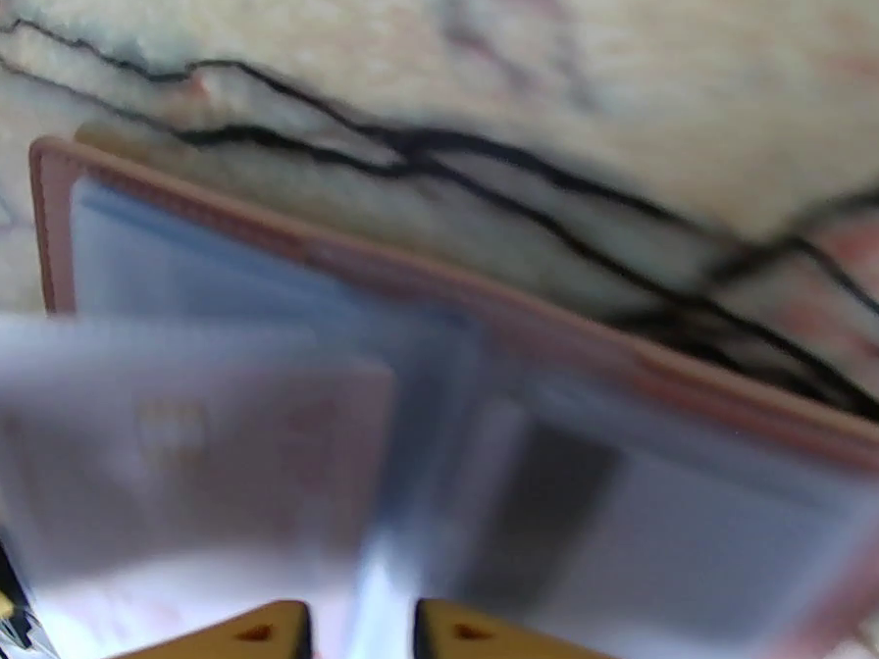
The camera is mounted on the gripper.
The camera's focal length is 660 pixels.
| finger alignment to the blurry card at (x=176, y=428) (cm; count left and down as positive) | [2.7, -2.8] |
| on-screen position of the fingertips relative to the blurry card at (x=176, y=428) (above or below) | below |
